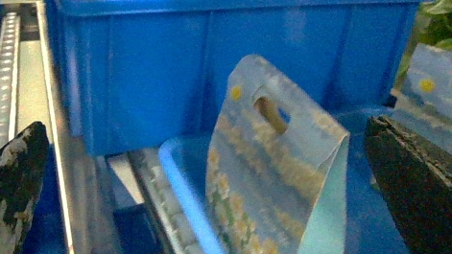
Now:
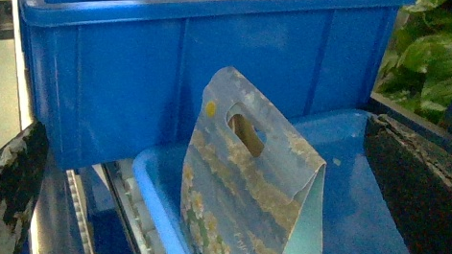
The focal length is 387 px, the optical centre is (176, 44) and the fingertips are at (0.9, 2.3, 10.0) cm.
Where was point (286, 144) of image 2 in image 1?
[310, 120]
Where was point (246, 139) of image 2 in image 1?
[270, 119]
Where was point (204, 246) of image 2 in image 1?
[230, 225]
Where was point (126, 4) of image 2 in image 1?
out of view
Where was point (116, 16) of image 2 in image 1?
[145, 7]
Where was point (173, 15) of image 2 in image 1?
[198, 7]
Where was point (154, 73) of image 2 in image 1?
[180, 63]
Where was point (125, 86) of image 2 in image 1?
[152, 76]
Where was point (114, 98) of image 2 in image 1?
[143, 87]
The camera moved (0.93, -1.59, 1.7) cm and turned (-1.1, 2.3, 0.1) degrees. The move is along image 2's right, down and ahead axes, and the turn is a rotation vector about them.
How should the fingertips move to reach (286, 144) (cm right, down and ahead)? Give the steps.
In image 1: (310, 120)
Lens distortion: small
Without the rotation = (310, 120) rotated by (1.1, -2.3, -0.1) degrees = (293, 111)
Shift in y = 111 - 144 = -33 px
Pixels from centre = 111 - 44 = 67 px
Depth = (focal length * move down - pixels from centre * move ahead) / shift = (387 * (-1.59) - 67 * 1.7) / (-33) = (-615.33 - 113.9) / (-33) = -729.23 / (-33) = 22.1 cm
Right of the camera = (x - centre x) * depth / focal length = (286 - 176) * 22.1 / 387 = 6.3 cm
Down from the camera = (y - centre y) * depth / focal length = (144 - 44) * 22.1 / 387 = 5.7 cm
From the fingertips = (right, down, depth) - fingertips = (6.3, 5.7, 22.1) - (0.9, 2.3, 10.0) = (5.4, 3.4, 12.1) cm
Would the fingertips close on that exact spot? no
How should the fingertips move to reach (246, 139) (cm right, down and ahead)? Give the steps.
In image 1: (270, 119)
Lens distortion: small
Without the rotation = (270, 119) rotated by (1.1, -2.3, -0.1) degrees = (254, 111)
Shift in y = 111 - 139 = -28 px
Pixels from centre = 111 - 44 = 67 px
Depth = (focal length * move down - pixels from centre * move ahead) / shift = (387 * (-1.59) - 67 * 1.7) / (-28) = (-615.33 - 113.9) / (-28) = -729.23 / (-28) = 26.0 cm
Right of the camera = (x - centre x) * depth / focal length = (246 - 176) * 26.0 / 387 = 4.7 cm
Down from the camera = (y - centre y) * depth / focal length = (139 - 44) * 26.0 / 387 = 6.4 cm
From the fingertips = (right, down, depth) - fingertips = (4.7, 6.4, 26.0) - (0.9, 2.3, 10.0) = (3.8, 4.1, 16.0) cm
Would the fingertips close on that exact spot? no
